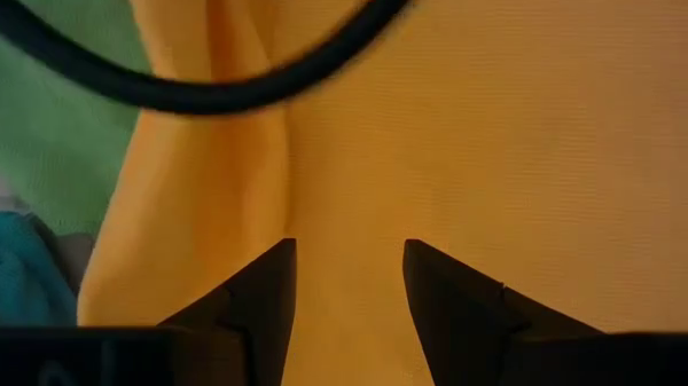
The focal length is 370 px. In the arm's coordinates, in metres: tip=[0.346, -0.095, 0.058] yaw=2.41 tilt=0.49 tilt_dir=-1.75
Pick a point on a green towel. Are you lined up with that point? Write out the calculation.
Green towel: at (44, 131)
Where the gripper would land: (380, 247)
Gap right in the image ~ -0.159 m
Gap up in the image ~ 0.056 m
Image right, in the arm's axes = (cos(yaw), sin(yaw)) = (cos(2.41), sin(2.41)) = (-0.744, 0.668)
Image up, in the arm's axes = (-sin(yaw), cos(yaw)) = (-0.668, -0.744)
Move = gap right * image right + gap up * image up = -0.159 * (-0.744, 0.668) + 0.056 * (-0.668, -0.744) = (0.081, -0.148) m
Goal = tip + move = (0.346, -0.095) + (0.081, -0.148) = (0.427, -0.243) m
Length of the move = sqrt(0.081**2 + (-0.148)**2) = 0.169 m
Lined up (within 0.02 m)? 0.169 >= 0.02, so no
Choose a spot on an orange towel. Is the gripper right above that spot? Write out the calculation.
Orange towel: at (490, 142)
Where the gripper would land: (380, 247)
Gap right in the image ~ 0.046 m
Gap up in the image ~ 0.044 m
Image right, in the arm's axes = (cos(yaw), sin(yaw)) = (cos(2.41), sin(2.41)) = (-0.744, 0.668)
Image up, in the arm's axes = (-sin(yaw), cos(yaw)) = (-0.668, -0.744)
Move = gap right * image right + gap up * image up = 0.046 * (-0.744, 0.668) + 0.044 * (-0.668, -0.744) = (-0.064, -0.002) m
Goal = tip + move = (0.346, -0.095) + (-0.064, -0.002) = (0.282, -0.097) m
Length of the move = sqrt((-0.064)**2 + (-0.002)**2) = 0.064 m
Lined up (within 0.02 m)? 0.064 >= 0.02, so no
